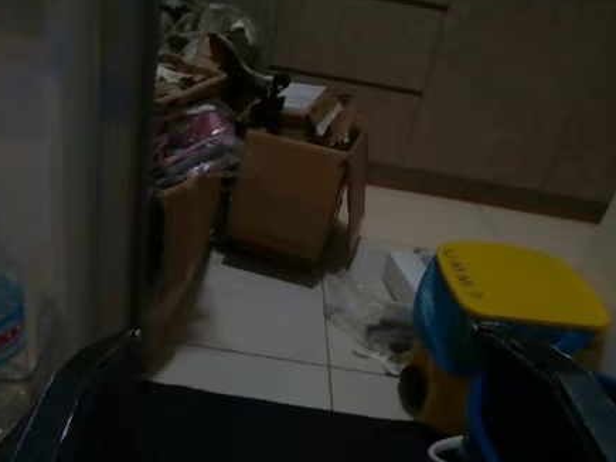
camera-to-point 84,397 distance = 78 mm.
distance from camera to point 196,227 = 916 mm.
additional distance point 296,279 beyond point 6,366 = 821 mm.
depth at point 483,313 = 802 mm.
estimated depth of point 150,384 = 857 mm.
